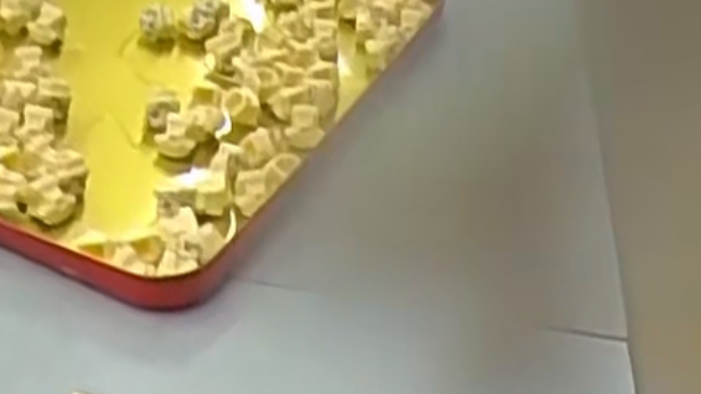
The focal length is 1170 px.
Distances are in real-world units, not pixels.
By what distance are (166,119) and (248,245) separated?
82 mm

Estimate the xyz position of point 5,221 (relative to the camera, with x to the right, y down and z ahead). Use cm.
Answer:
(-11.7, 0.9, 39.3)

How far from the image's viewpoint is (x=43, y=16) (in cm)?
49.7

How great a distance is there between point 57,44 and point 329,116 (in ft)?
0.413

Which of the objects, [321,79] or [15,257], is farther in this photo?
[321,79]

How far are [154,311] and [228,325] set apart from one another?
0.98 inches

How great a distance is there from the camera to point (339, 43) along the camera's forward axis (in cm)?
52.5

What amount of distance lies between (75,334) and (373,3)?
23.8 cm

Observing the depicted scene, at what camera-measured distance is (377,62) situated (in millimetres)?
510

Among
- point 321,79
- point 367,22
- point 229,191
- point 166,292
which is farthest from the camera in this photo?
point 367,22

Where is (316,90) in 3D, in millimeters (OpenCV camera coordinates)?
(-14, -43, 466)

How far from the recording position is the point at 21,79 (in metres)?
0.460

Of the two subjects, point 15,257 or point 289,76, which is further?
point 289,76

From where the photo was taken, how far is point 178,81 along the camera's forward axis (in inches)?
19.61

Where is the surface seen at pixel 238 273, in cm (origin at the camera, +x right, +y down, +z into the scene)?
(-3.8, 2.6, 39.5)

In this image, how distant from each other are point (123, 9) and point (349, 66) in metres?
0.108

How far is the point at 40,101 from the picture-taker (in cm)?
44.8

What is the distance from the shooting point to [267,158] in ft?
1.431

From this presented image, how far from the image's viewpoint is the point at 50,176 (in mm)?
415

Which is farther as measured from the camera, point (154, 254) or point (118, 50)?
point (118, 50)

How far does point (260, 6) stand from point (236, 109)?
11.0 centimetres

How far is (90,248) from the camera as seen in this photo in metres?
0.387

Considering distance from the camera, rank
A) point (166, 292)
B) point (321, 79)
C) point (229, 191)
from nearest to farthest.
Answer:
point (166, 292), point (229, 191), point (321, 79)
